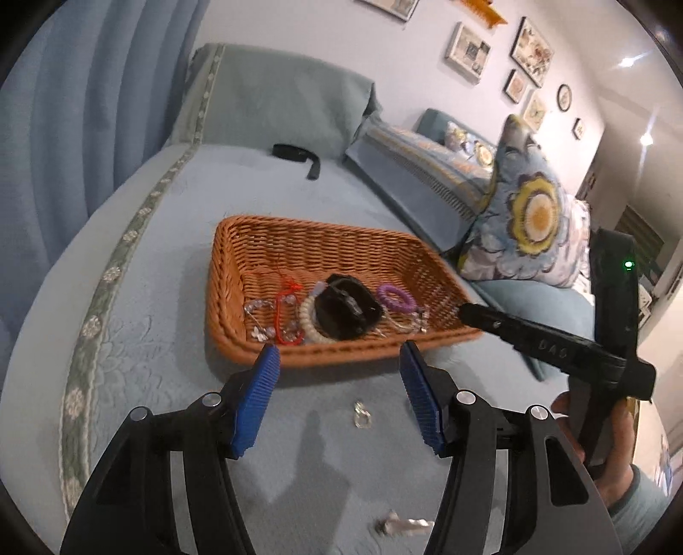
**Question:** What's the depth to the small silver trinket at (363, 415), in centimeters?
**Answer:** approx. 21.5cm

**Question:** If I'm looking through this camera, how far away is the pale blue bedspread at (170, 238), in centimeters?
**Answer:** approx. 31.3cm

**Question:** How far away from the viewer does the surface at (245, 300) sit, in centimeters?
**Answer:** approx. 26.0cm

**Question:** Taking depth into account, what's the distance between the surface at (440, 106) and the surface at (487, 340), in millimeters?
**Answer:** approx. 1441mm

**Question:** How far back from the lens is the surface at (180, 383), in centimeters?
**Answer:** approx. 18.0cm

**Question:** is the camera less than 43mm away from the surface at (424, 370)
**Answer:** nope

